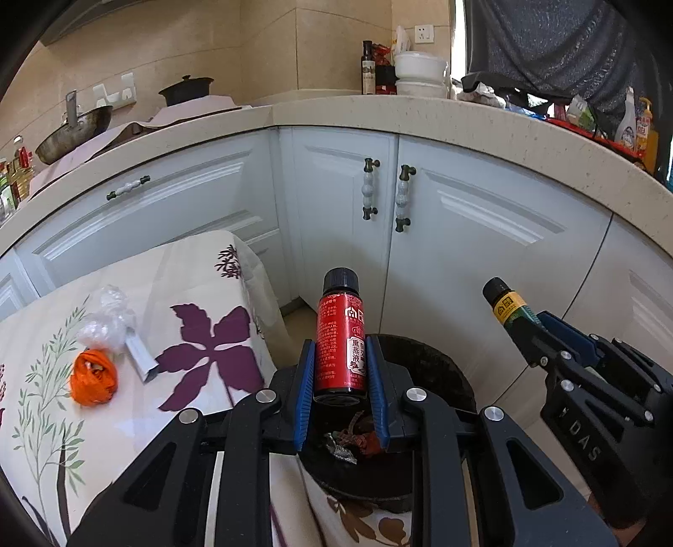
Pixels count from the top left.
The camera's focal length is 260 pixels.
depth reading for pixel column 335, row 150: 0.483 m
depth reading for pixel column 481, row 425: 0.061 m
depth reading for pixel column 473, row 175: 0.297 m
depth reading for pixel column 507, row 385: 0.384 m
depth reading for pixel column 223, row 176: 0.575 m
